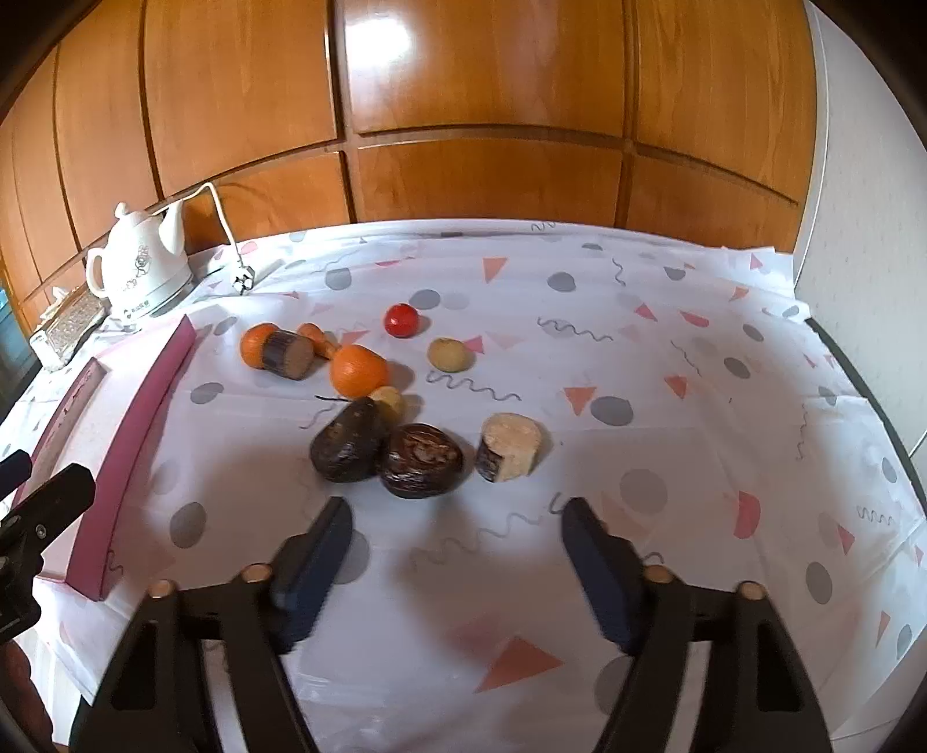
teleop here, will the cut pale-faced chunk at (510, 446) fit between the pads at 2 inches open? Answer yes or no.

yes

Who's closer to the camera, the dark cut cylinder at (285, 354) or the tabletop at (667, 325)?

the dark cut cylinder

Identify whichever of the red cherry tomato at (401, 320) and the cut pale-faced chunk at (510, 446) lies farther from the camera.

the red cherry tomato

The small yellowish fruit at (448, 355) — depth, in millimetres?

247 millimetres

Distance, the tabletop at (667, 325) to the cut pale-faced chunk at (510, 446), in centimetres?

23.6 centimetres

